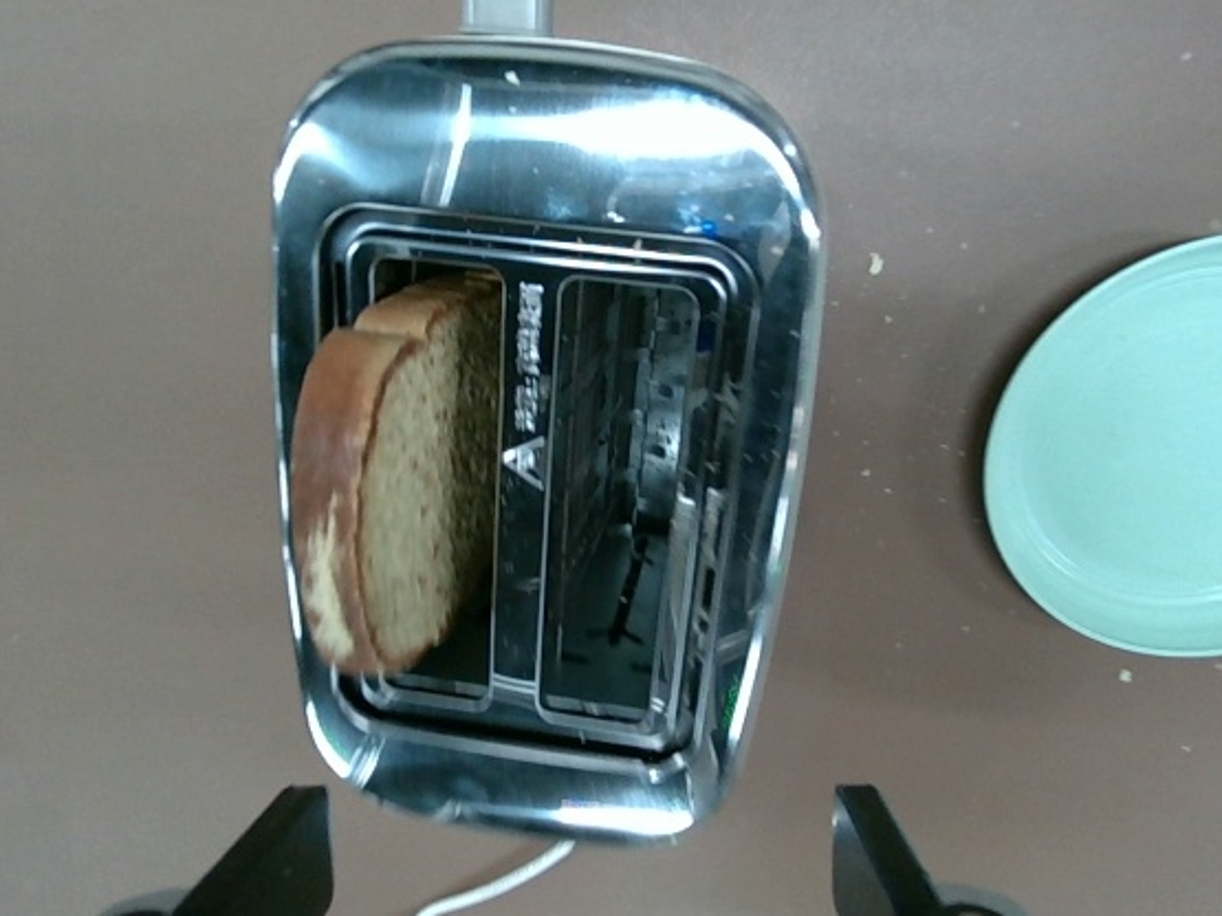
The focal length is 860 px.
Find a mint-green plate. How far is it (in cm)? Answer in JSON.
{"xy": [1163, 450], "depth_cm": 39.3}
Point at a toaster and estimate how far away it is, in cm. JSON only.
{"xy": [635, 201], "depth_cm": 21.4}
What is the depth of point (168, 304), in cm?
43.2
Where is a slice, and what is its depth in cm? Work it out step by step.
Pixel: (395, 461)
Opposite edges: (395, 296), (395, 670)
Span in pixels = 670 − 296 = 374 px
Physical span ≈ 10.4 cm
Distance = focal length × physical span / span in pixels = 860 × 10.4 / 374 = 23.9 cm
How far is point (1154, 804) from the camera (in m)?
0.469
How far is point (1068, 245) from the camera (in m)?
0.374
